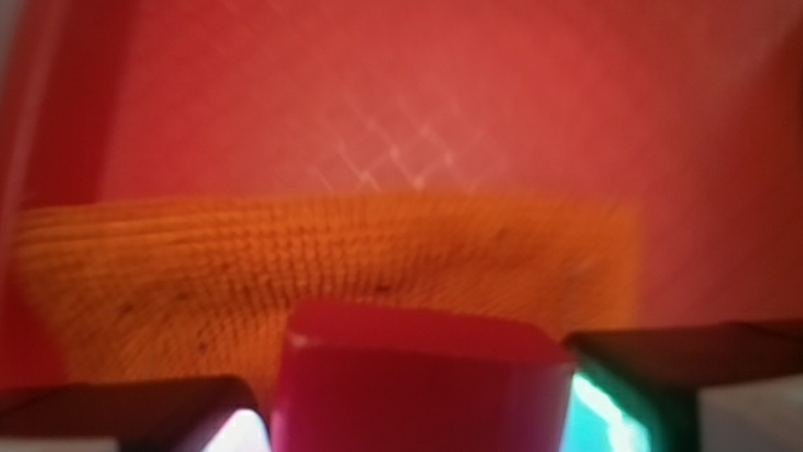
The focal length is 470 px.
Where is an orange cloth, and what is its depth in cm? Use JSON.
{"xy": [260, 277], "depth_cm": 9.1}
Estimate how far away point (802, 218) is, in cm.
9.8
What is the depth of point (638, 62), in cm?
9.9
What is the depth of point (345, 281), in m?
0.093
